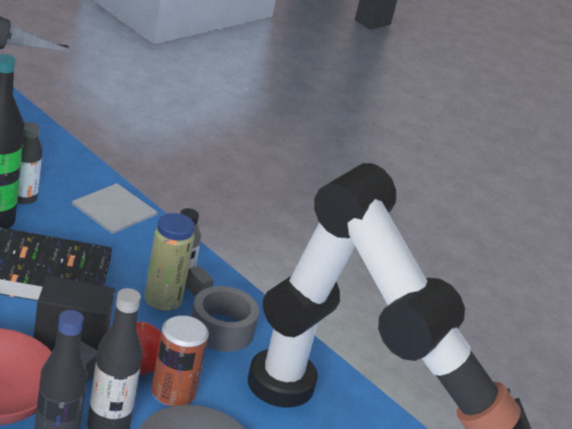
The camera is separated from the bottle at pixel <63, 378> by 1.69 meters.
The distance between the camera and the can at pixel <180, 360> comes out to 1.86 meters.
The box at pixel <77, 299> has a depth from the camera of 1.92 meters.
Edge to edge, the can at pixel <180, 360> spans 0.06 meters.
